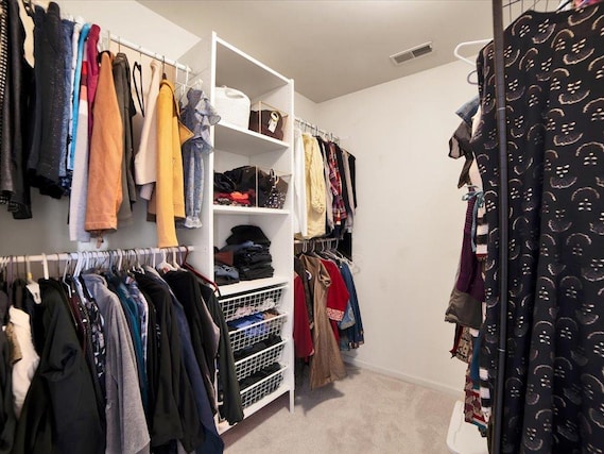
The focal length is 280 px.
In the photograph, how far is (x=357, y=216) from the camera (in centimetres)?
251

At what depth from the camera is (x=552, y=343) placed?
0.52m

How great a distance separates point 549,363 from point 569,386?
0.08m

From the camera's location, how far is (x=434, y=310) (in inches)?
82.2

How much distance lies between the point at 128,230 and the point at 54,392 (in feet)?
2.78

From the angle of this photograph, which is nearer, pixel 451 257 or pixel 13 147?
pixel 13 147

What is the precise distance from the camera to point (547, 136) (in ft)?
1.80

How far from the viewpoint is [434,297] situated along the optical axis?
2088mm

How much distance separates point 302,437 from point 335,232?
57.0 inches

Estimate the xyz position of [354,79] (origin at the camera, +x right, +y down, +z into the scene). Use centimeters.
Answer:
(43, -122, 228)

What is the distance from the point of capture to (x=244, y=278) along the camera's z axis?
1.72 meters

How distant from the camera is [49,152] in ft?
3.00

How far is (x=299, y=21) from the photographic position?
5.38 ft

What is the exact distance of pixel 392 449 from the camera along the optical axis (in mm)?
1515

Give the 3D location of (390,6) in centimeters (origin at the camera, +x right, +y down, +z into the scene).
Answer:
(48, -121, 151)

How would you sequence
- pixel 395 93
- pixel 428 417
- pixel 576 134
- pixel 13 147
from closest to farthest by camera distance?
pixel 576 134 → pixel 13 147 → pixel 428 417 → pixel 395 93

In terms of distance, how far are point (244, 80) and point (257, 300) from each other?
1406 millimetres

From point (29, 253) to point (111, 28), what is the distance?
1197 mm

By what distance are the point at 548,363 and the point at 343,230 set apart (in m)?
1.88

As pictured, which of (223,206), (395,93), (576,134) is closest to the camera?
(576,134)

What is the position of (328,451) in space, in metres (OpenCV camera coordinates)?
(0.14, 1.22, 1.50)

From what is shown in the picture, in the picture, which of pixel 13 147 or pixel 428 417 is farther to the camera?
pixel 428 417
